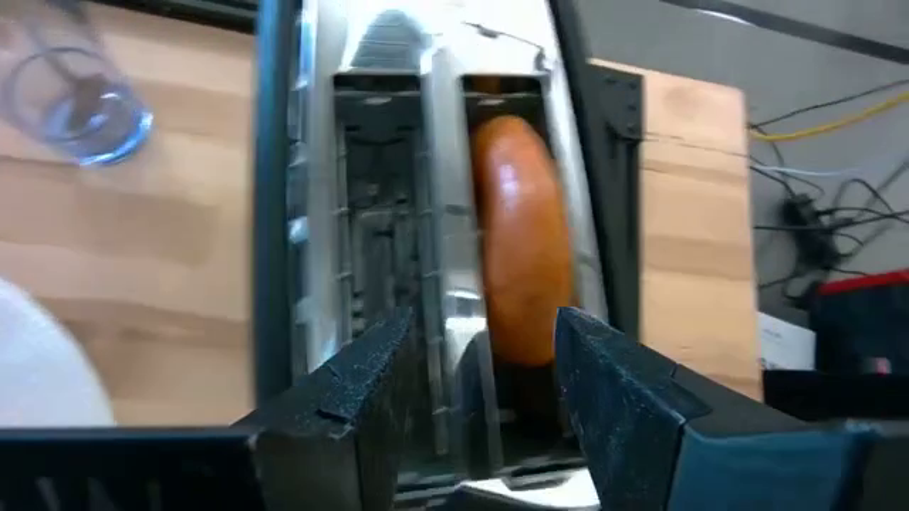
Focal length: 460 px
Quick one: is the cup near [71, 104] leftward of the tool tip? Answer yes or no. yes
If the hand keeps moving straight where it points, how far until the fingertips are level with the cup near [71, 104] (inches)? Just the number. 8.5
